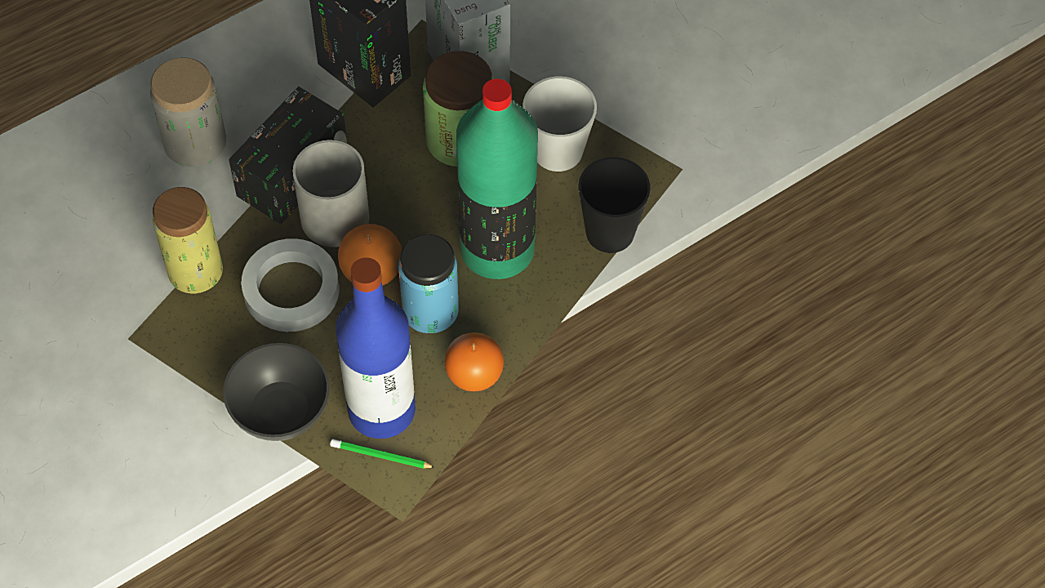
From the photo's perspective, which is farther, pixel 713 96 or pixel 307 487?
pixel 307 487

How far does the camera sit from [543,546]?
3137 mm

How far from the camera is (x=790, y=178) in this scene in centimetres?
237.5

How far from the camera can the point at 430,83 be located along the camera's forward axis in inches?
89.33

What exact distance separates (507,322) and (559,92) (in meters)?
0.290

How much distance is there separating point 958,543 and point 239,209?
4.615 ft

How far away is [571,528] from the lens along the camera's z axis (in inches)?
124.12

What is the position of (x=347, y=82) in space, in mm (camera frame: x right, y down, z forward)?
(-215, -259, 2415)

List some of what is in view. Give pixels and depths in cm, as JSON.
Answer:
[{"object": "cup", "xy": [561, 120], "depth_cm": 237.8}]

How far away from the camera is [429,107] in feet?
7.493

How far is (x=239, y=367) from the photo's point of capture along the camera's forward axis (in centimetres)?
218.5

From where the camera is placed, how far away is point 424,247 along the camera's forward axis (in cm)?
216.7

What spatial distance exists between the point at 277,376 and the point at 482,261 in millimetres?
268

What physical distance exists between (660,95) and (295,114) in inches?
17.89

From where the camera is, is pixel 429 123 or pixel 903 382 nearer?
pixel 429 123

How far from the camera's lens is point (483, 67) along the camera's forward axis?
2281mm

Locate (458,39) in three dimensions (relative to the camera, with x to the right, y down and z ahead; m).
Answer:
(-0.075, -0.297, 2.296)

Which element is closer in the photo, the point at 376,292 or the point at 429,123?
the point at 376,292
